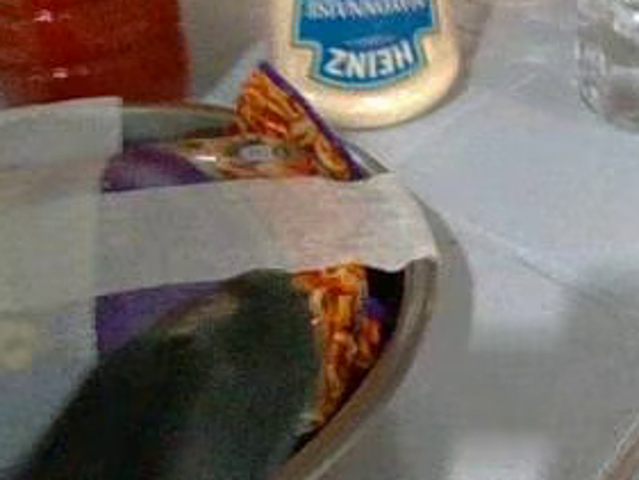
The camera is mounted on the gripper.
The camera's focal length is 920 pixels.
- Order the spot at (x=71, y=330) and the spot at (x=455, y=126) by distance to the camera: which is closest?
= spot at (x=71, y=330)
- What distance separates the spot at (x=455, y=126) from the spot at (x=314, y=447)? Answer in centimetres.
= 15.4
- Which of the two, the spot at (x=401, y=10) or the spot at (x=599, y=426), is further from the camera?
= spot at (x=401, y=10)
- How far off is the spot at (x=596, y=3) from whoever took this picture? Answer in centimetres.
= 27.3
- Between the spot at (x=401, y=10) and the spot at (x=596, y=3), how far is it? Answer in centimetres.
= 6.2
- Quick one: the spot at (x=260, y=437) or the spot at (x=314, y=447), which is farther out from the camera?
= spot at (x=314, y=447)
- Estimate how far the spot at (x=260, y=437) lies from the spot at (x=599, y=426) in the physical scene. Answer in centimetres.
= 10.9
